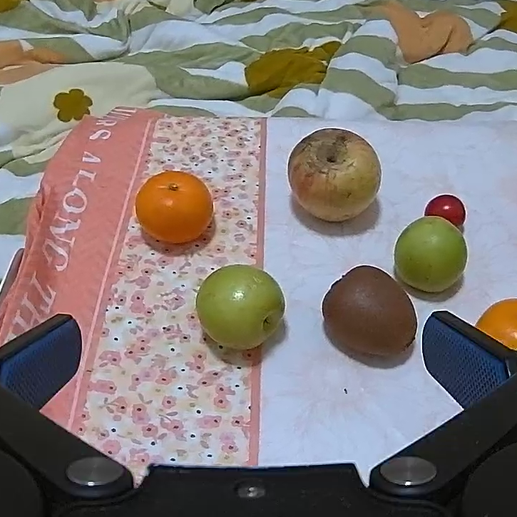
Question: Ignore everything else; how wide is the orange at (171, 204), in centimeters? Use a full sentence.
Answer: The orange at (171, 204) is approximately 5.8 cm in width.

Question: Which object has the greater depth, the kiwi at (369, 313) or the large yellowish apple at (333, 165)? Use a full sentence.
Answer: Comparing the large yellowish apple at (333, 165) and the kiwi at (369, 313), the more distant object is the large yellowish apple.

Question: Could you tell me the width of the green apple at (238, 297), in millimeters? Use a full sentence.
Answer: The green apple at (238, 297) is roughly 53 mm across.

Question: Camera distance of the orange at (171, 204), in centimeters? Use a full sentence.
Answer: The orange at (171, 204) is at a depth of 38.5 cm.

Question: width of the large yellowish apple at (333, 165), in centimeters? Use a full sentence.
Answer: The real-world width of the large yellowish apple at (333, 165) is close to 6.9 cm.

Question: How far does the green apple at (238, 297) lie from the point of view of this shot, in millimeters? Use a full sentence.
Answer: The estimated depth of the green apple at (238, 297) from the camera is 316 mm.

